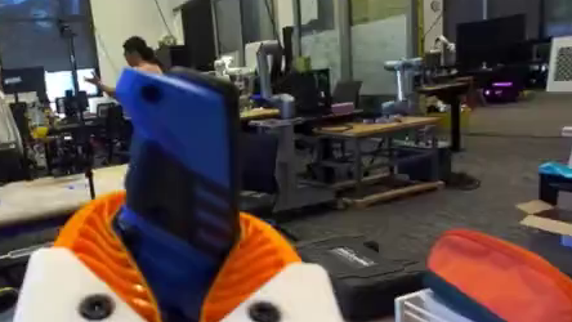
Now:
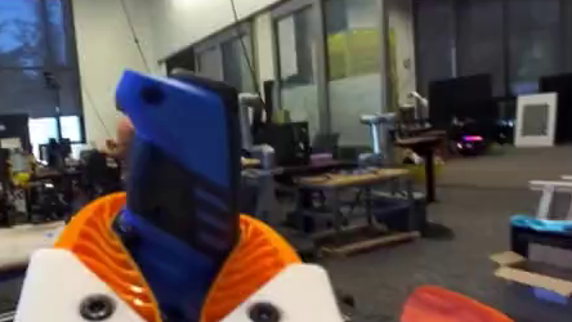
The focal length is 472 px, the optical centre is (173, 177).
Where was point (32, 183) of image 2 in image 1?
[51, 137]
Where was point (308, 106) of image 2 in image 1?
[330, 52]
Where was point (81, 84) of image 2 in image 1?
[96, 35]
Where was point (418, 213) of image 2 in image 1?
[442, 162]
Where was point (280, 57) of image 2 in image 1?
[300, 1]
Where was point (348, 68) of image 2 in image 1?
[372, 12]
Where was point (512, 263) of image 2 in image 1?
[539, 212]
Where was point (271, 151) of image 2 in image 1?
[290, 100]
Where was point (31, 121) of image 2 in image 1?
[47, 74]
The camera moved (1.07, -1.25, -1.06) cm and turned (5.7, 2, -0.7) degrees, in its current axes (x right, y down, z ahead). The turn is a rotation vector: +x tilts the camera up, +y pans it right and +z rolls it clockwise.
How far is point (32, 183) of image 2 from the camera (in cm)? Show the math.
Same point in image 1: (51, 137)
Lens distortion: small
Corrected for the turn = (51, 137) rotated by (-5.7, -2, 0.7) degrees = (34, 182)
Disparity in x = 34 - 32 = 2 px, too small to triangulate
Estimated depth ~ 513.2 cm
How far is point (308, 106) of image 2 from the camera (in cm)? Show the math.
Same point in image 1: (330, 52)
Lens distortion: small
Corrected for the turn = (330, 52) rotated by (-5.7, -2, 0.7) degrees = (310, 104)
Disparity in x = 310 - 308 = 2 px, too small to triangulate
Estimated depth ~ 608.8 cm
